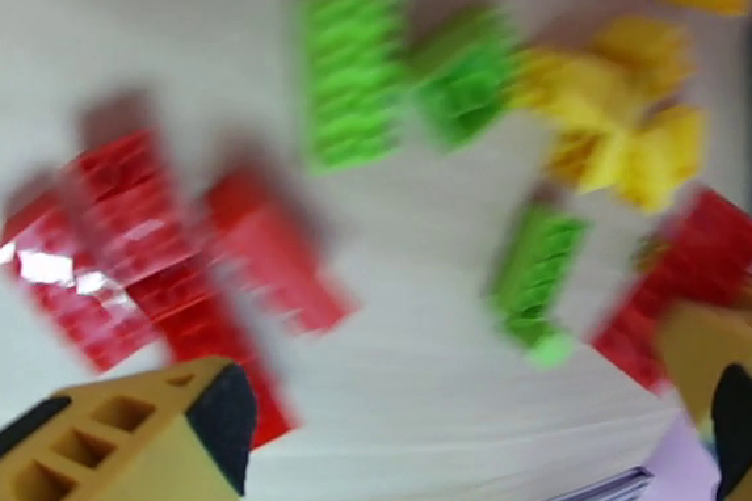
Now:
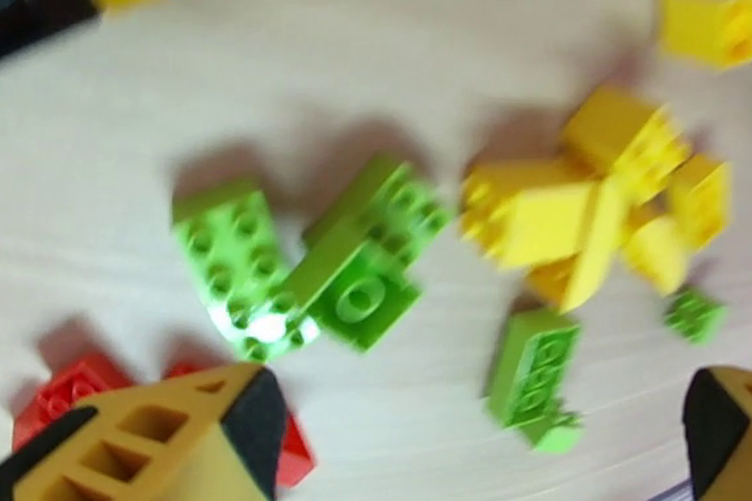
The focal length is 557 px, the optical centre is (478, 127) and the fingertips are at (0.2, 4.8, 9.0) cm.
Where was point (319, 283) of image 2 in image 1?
[442, 61]
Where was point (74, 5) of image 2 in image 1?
out of view
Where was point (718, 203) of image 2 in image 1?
[693, 149]
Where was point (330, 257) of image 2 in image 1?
[447, 50]
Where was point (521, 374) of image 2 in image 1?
[533, 263]
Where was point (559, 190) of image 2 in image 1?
[602, 66]
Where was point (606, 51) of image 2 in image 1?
out of view
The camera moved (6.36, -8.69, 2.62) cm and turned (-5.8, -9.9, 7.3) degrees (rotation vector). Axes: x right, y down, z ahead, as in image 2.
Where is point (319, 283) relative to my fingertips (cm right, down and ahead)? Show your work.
Same point in image 1: (442, 61)
Lens distortion: small
With the camera's turn undone = (442, 61) rotated by (5.8, 9.9, -7.3) degrees = (527, 2)
Disparity in y = 2 - 283 = -281 px
Pixels from centre = 2 - 127 = -125 px
Depth = (focal length * move down - pixels from centre * move ahead) / disparity = (557 * (-8.69) - (-125) * 2.62) / (-281) = (-4840.33 - (-327.5)) / (-281) = -4512.83 / (-281) = 16.1 cm
Right of the camera ≈ -4.9 cm
Down from the camera ≈ 4.8 cm
Offset = (right, down, depth) - fingertips = (-4.9, 4.8, 16.1) - (0.2, 4.8, 9.0) = (-5.1, 0.0, 7.1) cm
Would the fingertips close on that exact spot? no
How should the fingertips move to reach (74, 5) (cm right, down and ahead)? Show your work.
Same point in image 1: out of view, so can't triangulate
Depth by eye ≈ 10.1 cm
Right of the camera ≈ -9.6 cm
Down from the camera ≈ -2.9 cm
Offset = (right, down, depth) - fingertips = (-9.6, -2.9, 10.1) - (0.2, 4.8, 9.0) = (-9.8, -7.7, 1.1) cm
Would the fingertips close on that exact spot? no
